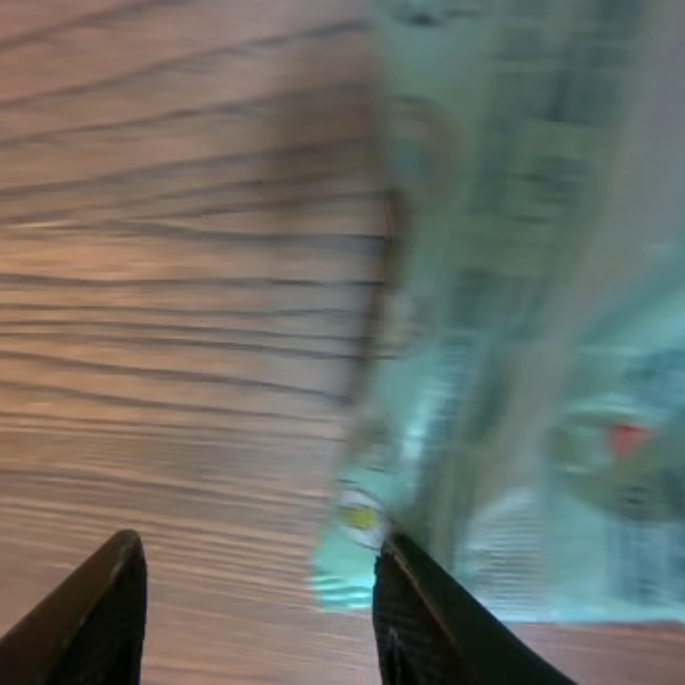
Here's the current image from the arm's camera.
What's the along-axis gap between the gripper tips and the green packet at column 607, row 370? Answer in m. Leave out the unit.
0.022
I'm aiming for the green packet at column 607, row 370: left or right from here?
right
